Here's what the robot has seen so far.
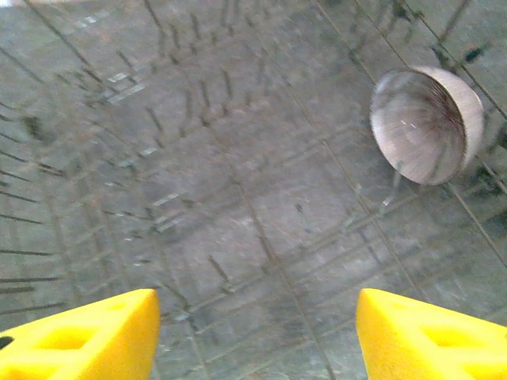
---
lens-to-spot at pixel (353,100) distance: 0.40m
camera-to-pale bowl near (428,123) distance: 0.32m
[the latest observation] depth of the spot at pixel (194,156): 0.40m
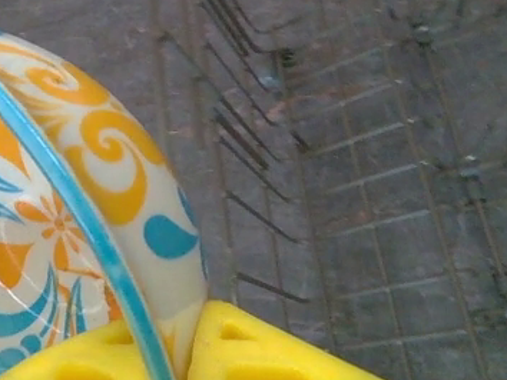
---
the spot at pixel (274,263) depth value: 0.42m
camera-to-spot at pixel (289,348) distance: 0.08m
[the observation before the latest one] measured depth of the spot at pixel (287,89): 0.41m
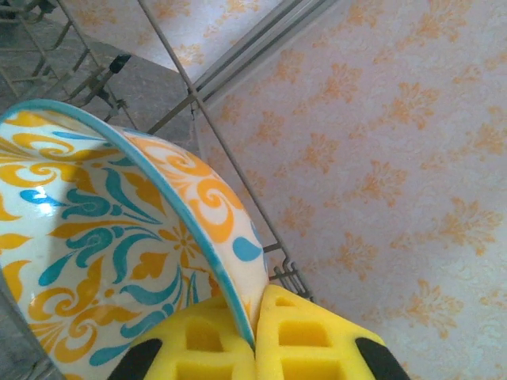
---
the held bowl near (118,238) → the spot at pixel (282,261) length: 0.33m
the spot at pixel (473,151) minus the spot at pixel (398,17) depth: -0.05m
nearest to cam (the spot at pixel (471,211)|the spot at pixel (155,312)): the spot at pixel (155,312)
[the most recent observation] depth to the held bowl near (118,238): 0.14m
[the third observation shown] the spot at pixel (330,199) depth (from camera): 0.40m
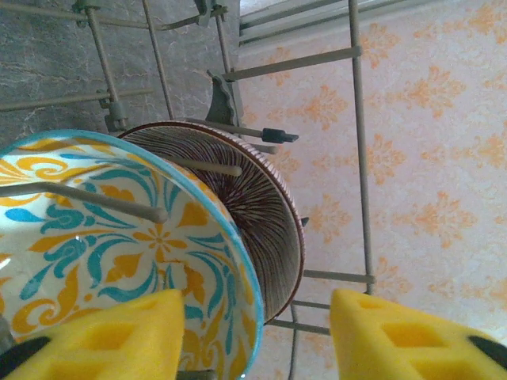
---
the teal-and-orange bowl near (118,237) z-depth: 0.16m
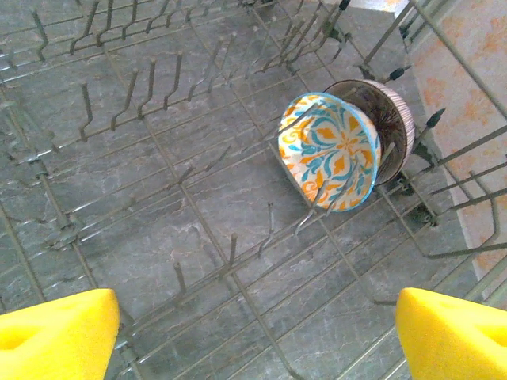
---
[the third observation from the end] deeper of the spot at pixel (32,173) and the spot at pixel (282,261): the spot at pixel (282,261)
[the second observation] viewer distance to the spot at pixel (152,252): 0.07m
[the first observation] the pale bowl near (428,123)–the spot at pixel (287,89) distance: 0.18m
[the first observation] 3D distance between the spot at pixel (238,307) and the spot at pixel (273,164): 0.17m
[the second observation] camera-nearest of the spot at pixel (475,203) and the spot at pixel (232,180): the spot at pixel (475,203)
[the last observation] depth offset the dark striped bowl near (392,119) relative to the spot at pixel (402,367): -0.05m
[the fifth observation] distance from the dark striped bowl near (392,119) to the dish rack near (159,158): 0.25m
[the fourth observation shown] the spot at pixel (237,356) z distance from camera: 0.12m
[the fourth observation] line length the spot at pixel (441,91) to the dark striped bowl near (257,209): 0.30m
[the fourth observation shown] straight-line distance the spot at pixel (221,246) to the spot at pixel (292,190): 0.27m
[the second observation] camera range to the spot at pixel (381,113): 0.43m
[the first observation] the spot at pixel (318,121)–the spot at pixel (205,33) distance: 0.22m
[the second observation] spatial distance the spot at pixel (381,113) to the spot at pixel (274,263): 0.14m
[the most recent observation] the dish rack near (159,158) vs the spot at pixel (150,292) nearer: the spot at pixel (150,292)
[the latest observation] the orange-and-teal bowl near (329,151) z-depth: 0.35m
